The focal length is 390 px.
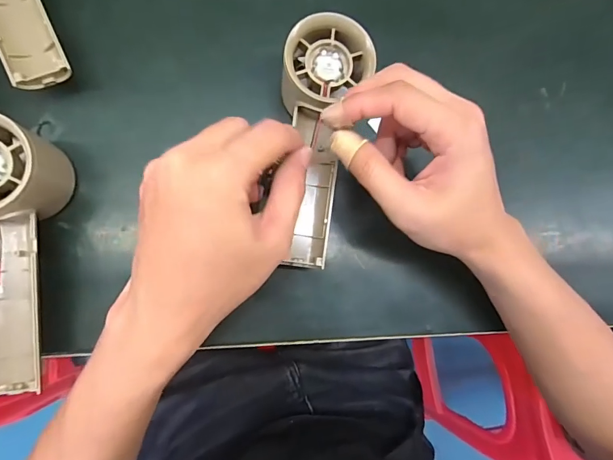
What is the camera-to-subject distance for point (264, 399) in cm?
44.4

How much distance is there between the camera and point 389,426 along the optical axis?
415 millimetres

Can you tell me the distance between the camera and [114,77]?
0.283 metres

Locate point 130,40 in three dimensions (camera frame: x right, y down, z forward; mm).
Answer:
(-125, -135, 284)

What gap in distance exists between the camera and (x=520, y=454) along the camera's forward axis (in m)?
0.685

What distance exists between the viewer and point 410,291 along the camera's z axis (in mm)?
310

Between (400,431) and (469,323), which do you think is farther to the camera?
(400,431)

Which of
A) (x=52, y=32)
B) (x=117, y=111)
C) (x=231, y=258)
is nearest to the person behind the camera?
(x=231, y=258)

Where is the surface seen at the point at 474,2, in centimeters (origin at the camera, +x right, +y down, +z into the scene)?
(14.4, -19.5, 33.0)

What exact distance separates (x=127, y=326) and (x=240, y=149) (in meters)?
0.106

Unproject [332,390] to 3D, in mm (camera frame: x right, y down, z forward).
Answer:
(31, 186, 453)

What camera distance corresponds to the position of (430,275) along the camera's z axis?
0.313m

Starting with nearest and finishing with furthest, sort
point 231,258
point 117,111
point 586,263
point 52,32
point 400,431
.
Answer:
point 231,258
point 52,32
point 117,111
point 586,263
point 400,431

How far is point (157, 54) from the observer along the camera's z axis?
28.9cm

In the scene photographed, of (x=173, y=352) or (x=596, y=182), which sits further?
(x=596, y=182)

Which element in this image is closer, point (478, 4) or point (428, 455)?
point (478, 4)

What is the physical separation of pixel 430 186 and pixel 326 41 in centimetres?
11.7

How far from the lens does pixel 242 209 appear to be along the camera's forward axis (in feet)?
0.607

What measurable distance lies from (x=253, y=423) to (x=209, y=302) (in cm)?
31.2

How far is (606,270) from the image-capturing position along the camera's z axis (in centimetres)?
31.8

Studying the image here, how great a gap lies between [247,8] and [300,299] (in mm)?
219

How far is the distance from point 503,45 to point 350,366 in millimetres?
359

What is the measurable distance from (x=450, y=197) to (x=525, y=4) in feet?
0.804
